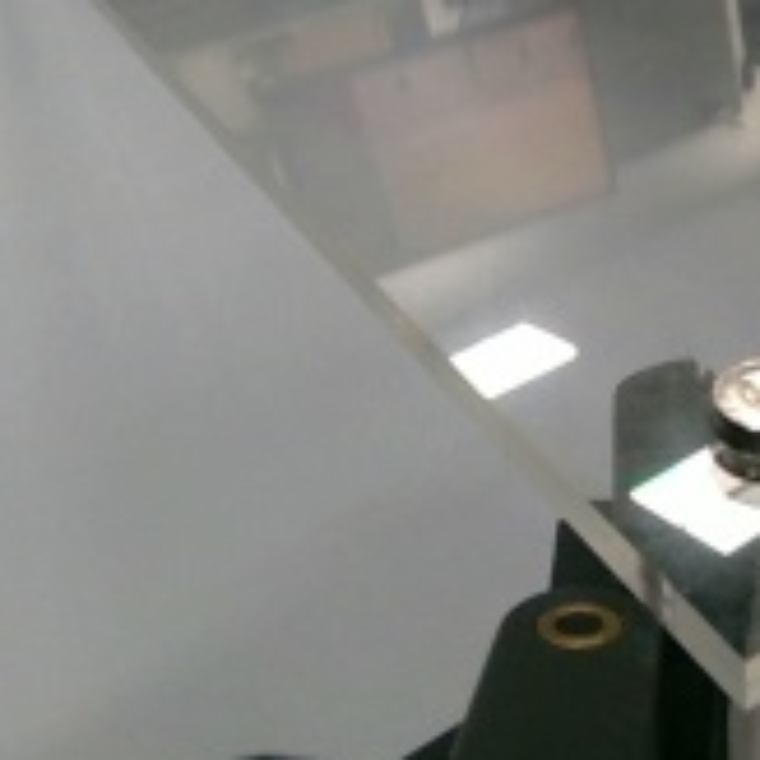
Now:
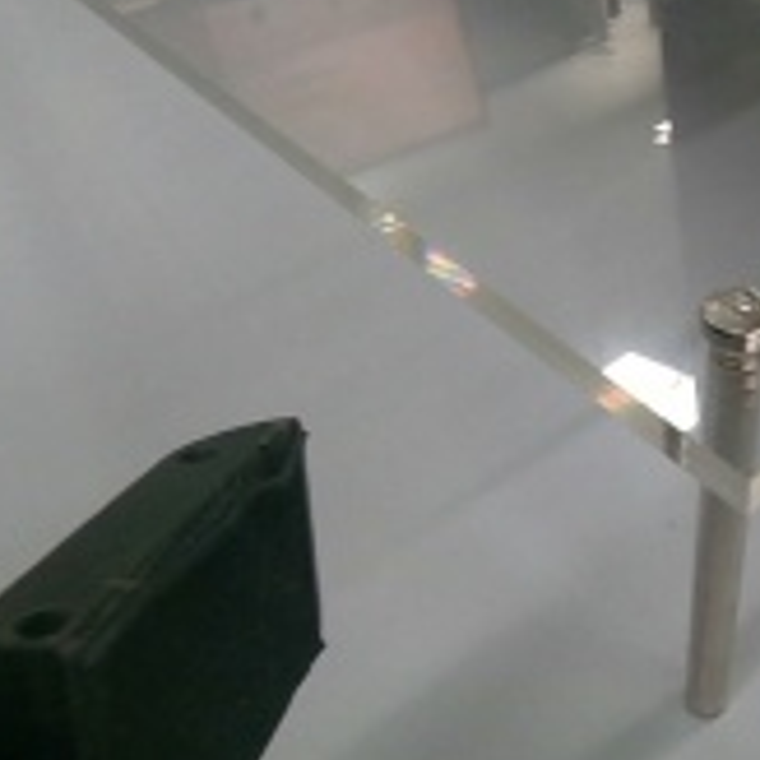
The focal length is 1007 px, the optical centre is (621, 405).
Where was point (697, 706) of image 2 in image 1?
out of view
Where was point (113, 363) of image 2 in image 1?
[93, 412]
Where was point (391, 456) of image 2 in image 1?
[387, 538]
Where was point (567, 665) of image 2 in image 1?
out of view
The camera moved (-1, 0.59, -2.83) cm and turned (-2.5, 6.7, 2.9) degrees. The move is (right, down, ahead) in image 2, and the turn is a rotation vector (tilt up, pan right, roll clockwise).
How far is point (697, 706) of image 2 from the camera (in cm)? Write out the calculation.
In image 1: out of view, so can't triangulate
Depth ≈ 14.1 cm
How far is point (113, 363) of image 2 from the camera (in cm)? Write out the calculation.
In image 1: (93, 412)
Lens distortion: small
With the camera's turn undone = (93, 412) rotated by (2.5, -6.7, -2.9) degrees = (-68, 399)
Shift in x = -68 − 113 = -181 px
Pixels from centre = -68 − 621 = -689 px
Depth = (focal length × move right − pixels from centre × move ahead) ÷ shift = (1007 × (-1) − (-689) × (-2.83)) ÷ (-181) = (-1007 − 1949.87) ÷ (-181) = -2956.87 ÷ (-181) = 16.3 cm
